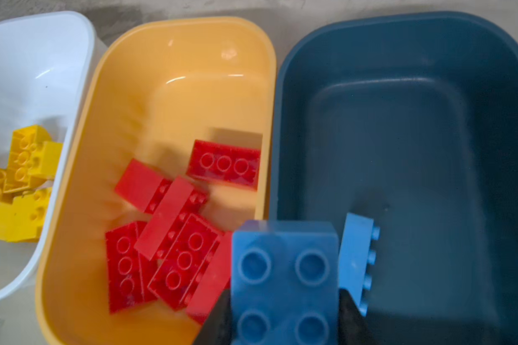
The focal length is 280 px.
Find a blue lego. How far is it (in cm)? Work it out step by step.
Location: (284, 283)
Edge pixels: (232, 313), (337, 313)
Apparent span = 337 - 232 = 105 px
Real span: about 2.9 cm
Depth = focal length * real span / apparent span = 280 * 2.9 / 105 = 7.7 cm
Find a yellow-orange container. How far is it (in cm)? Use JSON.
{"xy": [183, 78], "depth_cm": 29.8}
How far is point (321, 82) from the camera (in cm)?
25.7
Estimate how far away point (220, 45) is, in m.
0.26
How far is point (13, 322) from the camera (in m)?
0.27
